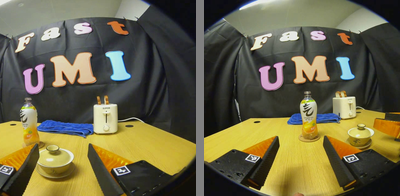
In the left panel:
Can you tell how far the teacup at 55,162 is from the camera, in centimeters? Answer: 15.0
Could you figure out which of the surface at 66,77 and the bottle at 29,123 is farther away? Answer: surface at 66,77
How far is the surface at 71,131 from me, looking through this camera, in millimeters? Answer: 486
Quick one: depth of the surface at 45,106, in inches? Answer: 31.6
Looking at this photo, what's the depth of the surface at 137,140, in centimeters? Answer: 38.0
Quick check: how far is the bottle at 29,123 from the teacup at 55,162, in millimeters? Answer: 208
